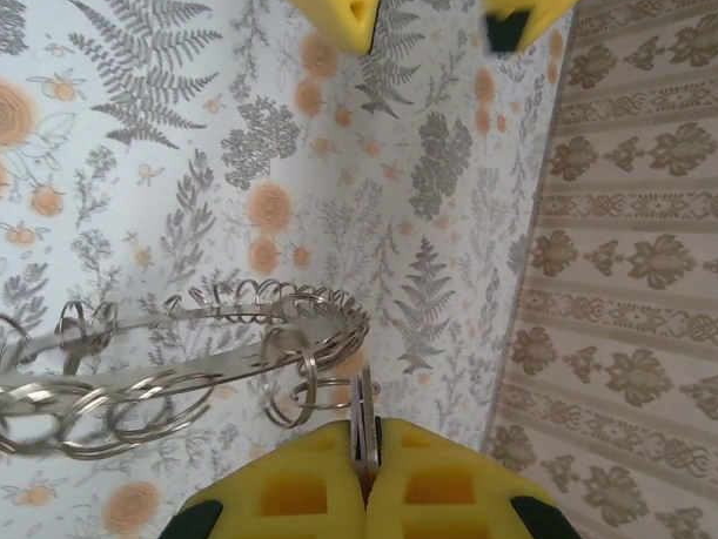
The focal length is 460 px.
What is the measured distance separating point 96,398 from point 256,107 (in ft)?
0.842

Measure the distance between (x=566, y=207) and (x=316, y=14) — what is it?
2.008 feet

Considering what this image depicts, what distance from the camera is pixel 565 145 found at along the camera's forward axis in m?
0.679

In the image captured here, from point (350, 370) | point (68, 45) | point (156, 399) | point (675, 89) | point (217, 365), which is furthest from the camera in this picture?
point (675, 89)

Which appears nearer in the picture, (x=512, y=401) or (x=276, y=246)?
(x=276, y=246)

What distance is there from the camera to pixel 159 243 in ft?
1.131

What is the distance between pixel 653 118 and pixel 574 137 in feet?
0.343

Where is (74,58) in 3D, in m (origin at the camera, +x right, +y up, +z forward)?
(-0.188, 0.140, 0.299)

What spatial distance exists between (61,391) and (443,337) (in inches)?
15.51

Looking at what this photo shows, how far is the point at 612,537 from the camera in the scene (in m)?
0.528

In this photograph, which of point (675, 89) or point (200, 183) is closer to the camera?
point (200, 183)

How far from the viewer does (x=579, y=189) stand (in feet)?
2.127

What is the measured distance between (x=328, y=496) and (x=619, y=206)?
25.48 inches

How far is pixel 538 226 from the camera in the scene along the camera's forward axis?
68.3cm

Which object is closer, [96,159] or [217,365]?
[96,159]

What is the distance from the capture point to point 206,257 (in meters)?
0.368

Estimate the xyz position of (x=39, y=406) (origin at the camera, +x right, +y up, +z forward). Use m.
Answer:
(-0.216, -0.093, 0.306)

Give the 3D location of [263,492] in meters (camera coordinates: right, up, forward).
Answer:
(-0.014, -0.033, 0.068)

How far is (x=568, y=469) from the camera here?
1.902 feet

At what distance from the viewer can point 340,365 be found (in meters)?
0.463

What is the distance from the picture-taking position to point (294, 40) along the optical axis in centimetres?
39.7

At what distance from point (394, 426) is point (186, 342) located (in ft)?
1.036

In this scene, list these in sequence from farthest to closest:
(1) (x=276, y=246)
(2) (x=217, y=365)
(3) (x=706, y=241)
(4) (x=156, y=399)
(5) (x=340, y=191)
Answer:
(3) (x=706, y=241) > (5) (x=340, y=191) > (1) (x=276, y=246) > (2) (x=217, y=365) > (4) (x=156, y=399)
